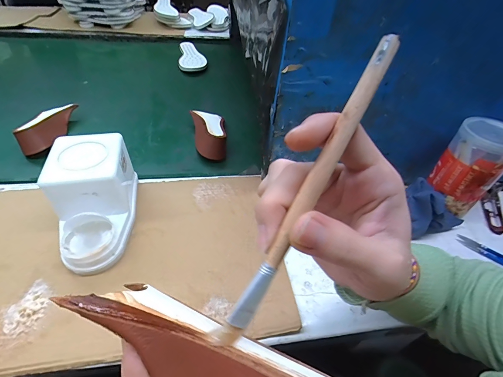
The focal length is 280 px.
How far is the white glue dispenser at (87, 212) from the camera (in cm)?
40.7
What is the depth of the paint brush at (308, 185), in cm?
12.9
